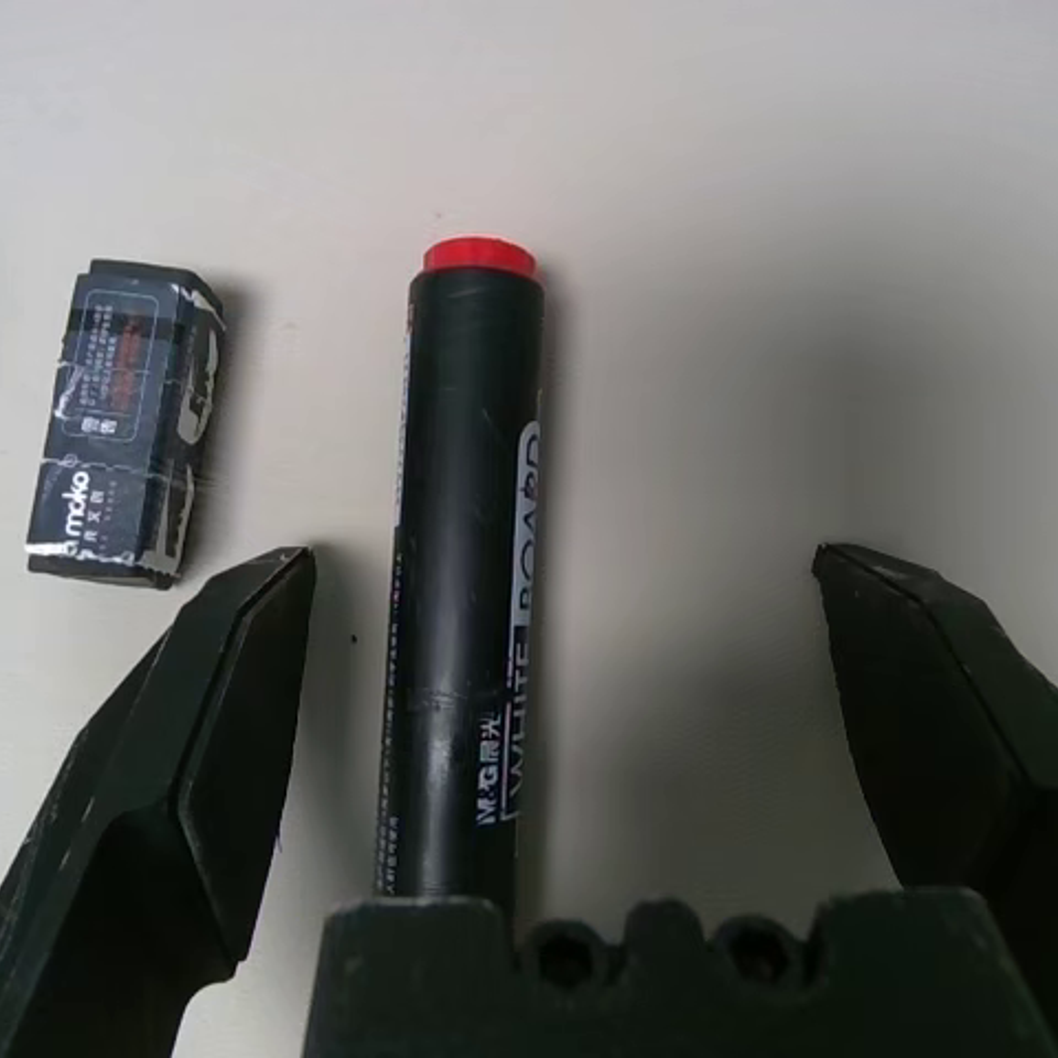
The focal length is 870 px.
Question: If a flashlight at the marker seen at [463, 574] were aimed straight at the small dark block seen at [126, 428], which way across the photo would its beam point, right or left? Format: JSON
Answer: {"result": "left"}

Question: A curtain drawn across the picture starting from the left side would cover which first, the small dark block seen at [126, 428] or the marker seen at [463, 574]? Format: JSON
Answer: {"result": "the small dark block"}

